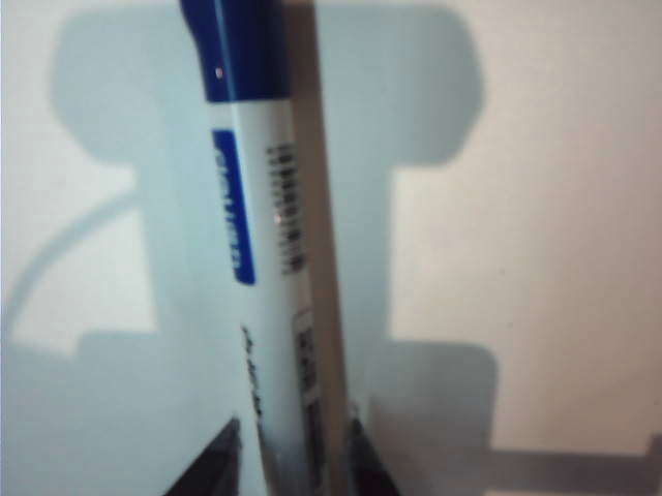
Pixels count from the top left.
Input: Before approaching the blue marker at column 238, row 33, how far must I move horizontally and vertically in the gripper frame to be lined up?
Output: The alignment correction needed for the blue marker at column 238, row 33 in the gripper's own frame is 7 mm left and 73 mm up.
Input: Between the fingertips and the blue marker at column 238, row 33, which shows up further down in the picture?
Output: The fingertips are further down in the picture.
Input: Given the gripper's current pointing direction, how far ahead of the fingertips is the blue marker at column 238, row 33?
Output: Only counting the approach direction, the blue marker at column 238, row 33 is forward of the fingertip plane by 19 mm.
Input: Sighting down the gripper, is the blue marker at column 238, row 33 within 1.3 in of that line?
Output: no
